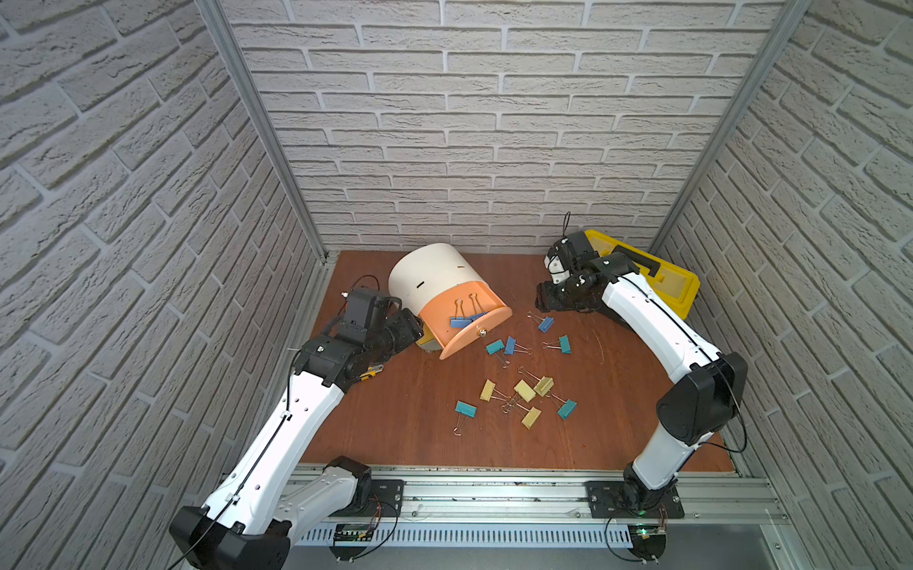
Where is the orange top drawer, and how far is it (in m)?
(437, 317), 0.843 m
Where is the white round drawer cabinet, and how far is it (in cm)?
(427, 270), 90.3 cm
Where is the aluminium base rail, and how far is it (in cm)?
(493, 496), 77.3 cm
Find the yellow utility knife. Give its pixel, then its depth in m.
(372, 371), 0.935 m
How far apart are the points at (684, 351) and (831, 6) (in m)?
0.742
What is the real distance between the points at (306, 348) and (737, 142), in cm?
108.9
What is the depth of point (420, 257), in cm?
90.3
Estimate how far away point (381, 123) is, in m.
0.907
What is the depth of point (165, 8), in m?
0.617
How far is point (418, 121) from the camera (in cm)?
90.5
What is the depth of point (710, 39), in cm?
76.3
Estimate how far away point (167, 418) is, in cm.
63.1
